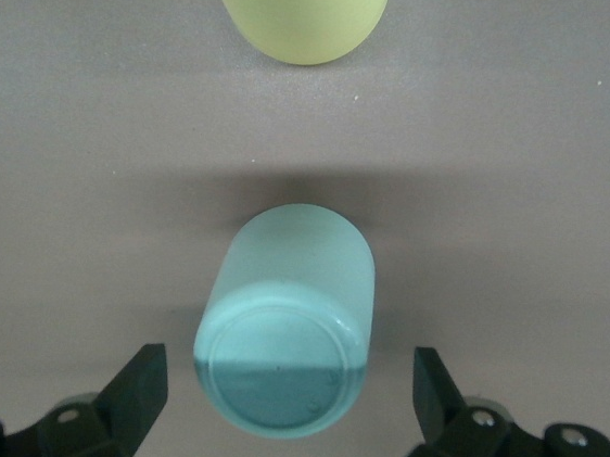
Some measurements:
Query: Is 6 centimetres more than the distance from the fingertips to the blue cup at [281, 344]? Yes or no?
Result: yes
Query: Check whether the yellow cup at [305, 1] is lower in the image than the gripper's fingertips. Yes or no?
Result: no
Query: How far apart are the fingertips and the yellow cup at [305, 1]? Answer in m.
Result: 0.127 metres
